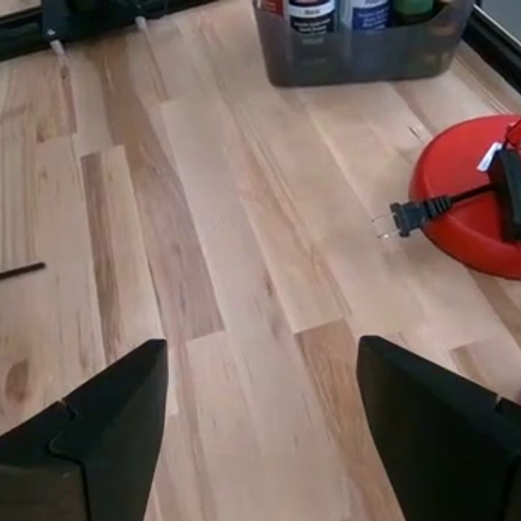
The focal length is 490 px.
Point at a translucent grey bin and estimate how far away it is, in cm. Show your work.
Location: (401, 51)
Opposite edges: (262, 47), (459, 40)
Span in the image = √((459 - 262)² + (47 - 40)²) = 197 px
Real span ≈ 18.0 cm
Depth = focal length × real span / span in the image = 490 × 18.0 / 197 = 44.8 cm
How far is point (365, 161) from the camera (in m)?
0.421
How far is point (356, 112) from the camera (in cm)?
45.8
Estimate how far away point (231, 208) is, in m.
0.413
